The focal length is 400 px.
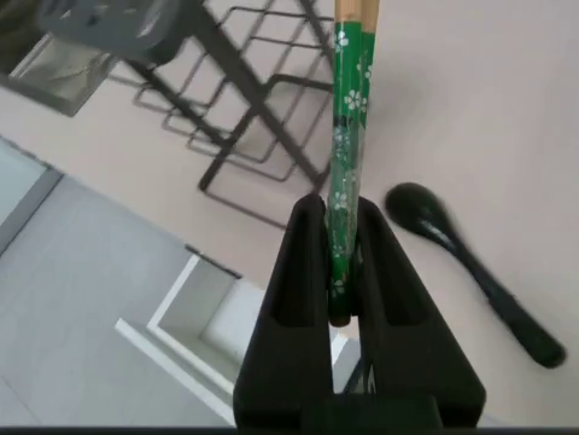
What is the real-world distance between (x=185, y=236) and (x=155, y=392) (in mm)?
1084

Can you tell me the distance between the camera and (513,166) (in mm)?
303

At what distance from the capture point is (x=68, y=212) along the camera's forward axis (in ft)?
5.54

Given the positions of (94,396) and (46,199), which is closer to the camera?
(94,396)

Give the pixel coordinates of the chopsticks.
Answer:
[349, 109]

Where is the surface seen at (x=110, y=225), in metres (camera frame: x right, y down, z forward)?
(-0.701, 0.031, 1.573)

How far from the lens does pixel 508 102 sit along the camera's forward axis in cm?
32.8

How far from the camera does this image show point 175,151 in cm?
43.6

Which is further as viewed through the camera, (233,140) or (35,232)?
(35,232)

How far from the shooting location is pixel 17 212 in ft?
5.66

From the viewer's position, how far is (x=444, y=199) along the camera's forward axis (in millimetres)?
311

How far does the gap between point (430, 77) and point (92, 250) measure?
1526mm

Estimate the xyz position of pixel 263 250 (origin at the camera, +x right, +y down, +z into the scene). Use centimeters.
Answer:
(-2.2, 2.9, 34.7)

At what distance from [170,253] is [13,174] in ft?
2.64

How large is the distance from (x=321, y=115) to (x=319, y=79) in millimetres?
48

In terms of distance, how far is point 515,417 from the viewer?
23.8 centimetres

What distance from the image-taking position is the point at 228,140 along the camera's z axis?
1.316ft

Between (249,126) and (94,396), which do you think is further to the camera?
(94,396)
